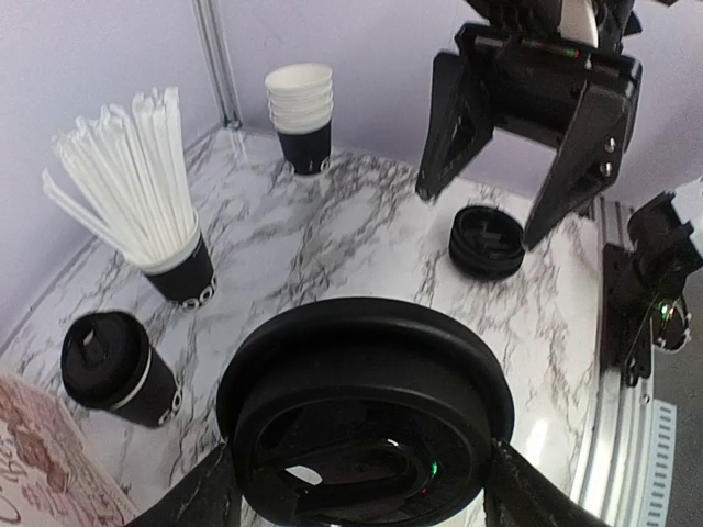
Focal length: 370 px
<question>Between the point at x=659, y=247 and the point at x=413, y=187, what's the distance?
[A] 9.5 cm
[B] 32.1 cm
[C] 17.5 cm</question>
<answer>B</answer>
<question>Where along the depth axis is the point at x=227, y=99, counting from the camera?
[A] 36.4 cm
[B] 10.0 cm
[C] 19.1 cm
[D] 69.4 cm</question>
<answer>D</answer>
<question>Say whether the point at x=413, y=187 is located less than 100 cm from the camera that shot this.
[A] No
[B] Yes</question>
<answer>B</answer>
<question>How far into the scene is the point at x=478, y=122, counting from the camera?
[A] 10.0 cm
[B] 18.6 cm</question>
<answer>B</answer>
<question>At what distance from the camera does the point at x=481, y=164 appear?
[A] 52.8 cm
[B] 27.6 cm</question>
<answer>A</answer>
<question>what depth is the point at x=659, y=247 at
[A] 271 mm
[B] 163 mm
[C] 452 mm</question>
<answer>A</answer>
